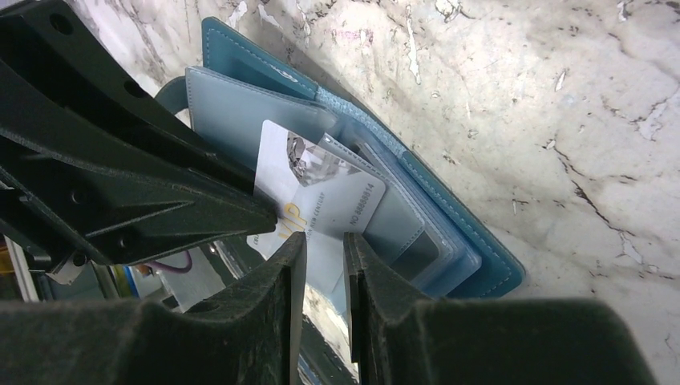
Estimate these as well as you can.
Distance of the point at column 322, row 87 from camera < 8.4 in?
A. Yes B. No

A.

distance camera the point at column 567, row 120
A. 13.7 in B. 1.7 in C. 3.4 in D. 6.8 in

C.

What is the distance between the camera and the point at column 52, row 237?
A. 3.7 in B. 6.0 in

B.

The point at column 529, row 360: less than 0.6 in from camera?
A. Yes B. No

B.

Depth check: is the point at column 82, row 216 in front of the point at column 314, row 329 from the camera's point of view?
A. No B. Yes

B.

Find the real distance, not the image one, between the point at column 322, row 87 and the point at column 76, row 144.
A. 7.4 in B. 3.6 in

B.

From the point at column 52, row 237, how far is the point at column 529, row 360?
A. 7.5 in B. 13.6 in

A.

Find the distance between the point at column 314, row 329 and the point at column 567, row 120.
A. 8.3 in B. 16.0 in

A.

